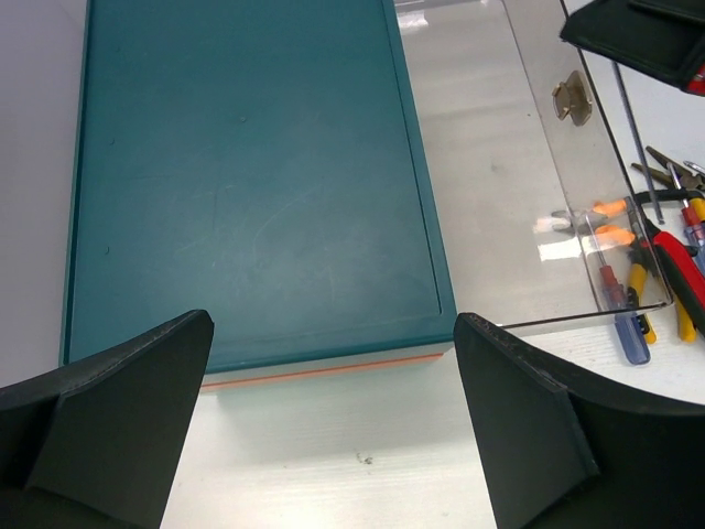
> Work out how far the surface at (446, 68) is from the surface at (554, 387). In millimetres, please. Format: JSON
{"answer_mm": 563}
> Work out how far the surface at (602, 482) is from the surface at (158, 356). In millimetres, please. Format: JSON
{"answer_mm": 98}
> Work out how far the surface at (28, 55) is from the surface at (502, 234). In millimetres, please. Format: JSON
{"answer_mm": 589}
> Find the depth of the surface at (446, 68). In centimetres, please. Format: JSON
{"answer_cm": 55.8}
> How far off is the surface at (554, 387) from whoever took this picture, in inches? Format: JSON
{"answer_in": 3.2}
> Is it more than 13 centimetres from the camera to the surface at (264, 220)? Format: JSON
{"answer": true}
